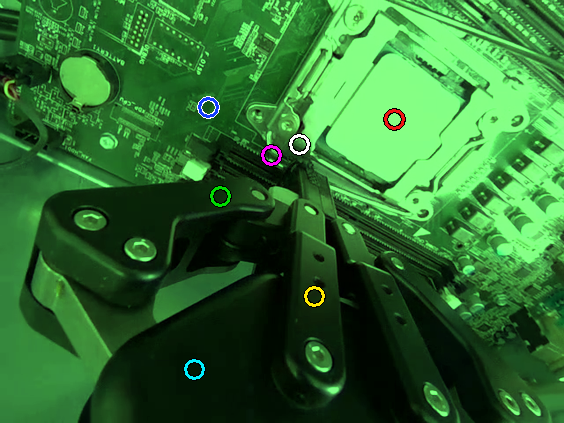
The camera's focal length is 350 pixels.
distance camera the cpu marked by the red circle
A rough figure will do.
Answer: about 14 centimeters
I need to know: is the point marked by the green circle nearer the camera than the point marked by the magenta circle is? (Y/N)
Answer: Y
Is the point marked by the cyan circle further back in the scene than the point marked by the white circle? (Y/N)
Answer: N
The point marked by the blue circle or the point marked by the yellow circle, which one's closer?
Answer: the point marked by the yellow circle
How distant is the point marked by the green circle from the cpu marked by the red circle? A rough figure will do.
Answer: about 8 centimeters
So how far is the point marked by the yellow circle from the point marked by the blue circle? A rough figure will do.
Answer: about 10 centimeters
